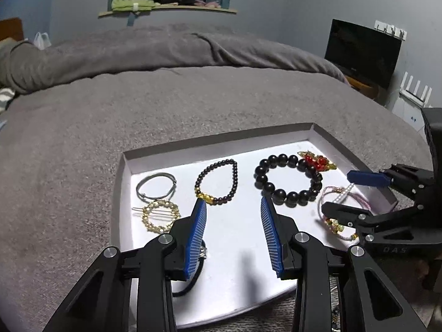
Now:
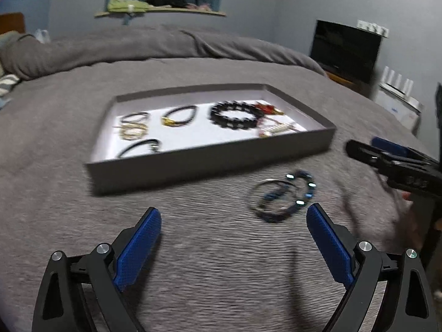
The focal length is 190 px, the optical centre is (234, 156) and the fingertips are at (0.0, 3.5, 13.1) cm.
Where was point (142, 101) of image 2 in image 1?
[162, 155]
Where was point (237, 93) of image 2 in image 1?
[279, 136]
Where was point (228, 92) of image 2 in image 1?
[269, 136]
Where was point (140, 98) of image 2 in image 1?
[160, 152]
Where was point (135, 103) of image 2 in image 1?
[153, 158]
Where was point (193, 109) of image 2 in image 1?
[231, 168]
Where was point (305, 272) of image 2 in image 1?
out of view
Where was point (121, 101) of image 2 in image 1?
[135, 157]
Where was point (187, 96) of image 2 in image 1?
[220, 146]
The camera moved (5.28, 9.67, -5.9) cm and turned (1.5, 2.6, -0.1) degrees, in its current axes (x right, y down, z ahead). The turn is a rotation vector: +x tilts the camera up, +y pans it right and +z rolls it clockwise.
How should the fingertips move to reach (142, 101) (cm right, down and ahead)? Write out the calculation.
Same point in image 1: (162, 155)
Lens distortion: too large to triangulate
Estimated depth: about 27.6 cm
Right of the camera: about -15.1 cm
Down from the camera: about -9.0 cm
Offset = (right, down, depth) - fingertips = (-15.1, -9.0, 27.6) - (0.0, 3.5, 13.1) = (-15.1, -12.5, 14.5) cm
Between the fingers? no
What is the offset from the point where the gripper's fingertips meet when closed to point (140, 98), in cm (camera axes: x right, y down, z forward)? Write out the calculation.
Same point in image 1: (160, 152)
Lens distortion: too large to triangulate
Estimated depth: about 27.3 cm
Right of the camera: about -15.4 cm
Down from the camera: about -9.5 cm
Offset = (right, down, depth) - fingertips = (-15.4, -9.5, 27.3) - (0.0, 3.5, 13.1) = (-15.4, -13.0, 14.2) cm
Between the fingers? no
